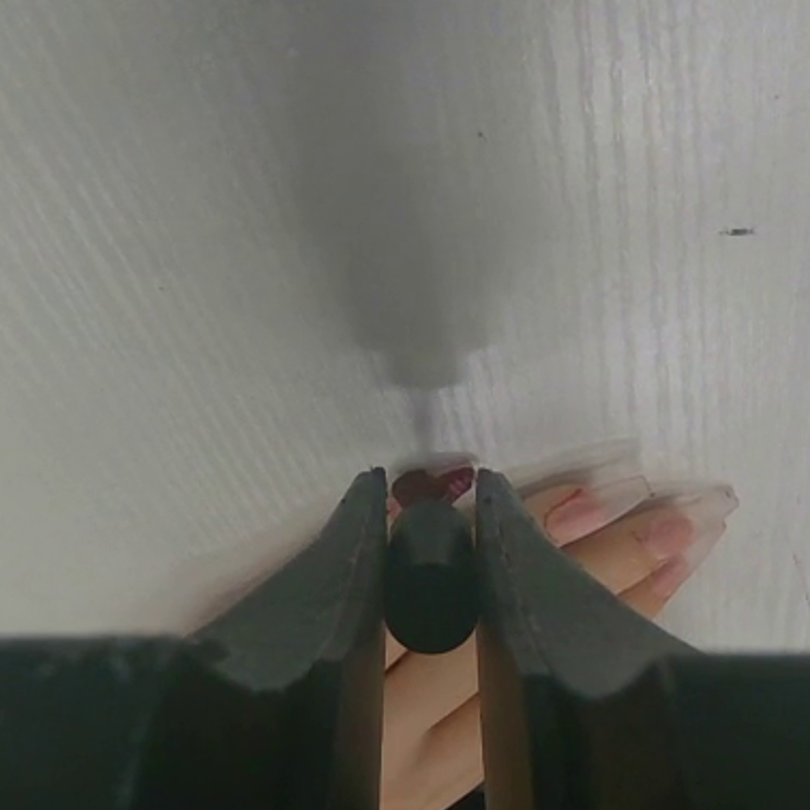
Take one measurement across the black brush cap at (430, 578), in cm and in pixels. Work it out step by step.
Physical span ≈ 2.4 cm
Opposite edges: (430, 500), (430, 654)
Span in the image = 654 - 500 = 154 px
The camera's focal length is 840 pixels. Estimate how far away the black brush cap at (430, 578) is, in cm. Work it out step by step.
Distance = focal length * physical span / span in the image = 840 * 2.4 / 154 = 13.1 cm
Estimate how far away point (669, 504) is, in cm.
18.5
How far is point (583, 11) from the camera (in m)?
0.12
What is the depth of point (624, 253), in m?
0.14
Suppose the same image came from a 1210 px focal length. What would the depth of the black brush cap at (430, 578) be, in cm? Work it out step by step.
Distance = focal length * physical span / span in the image = 1210 * 2.4 / 154 = 18.9 cm
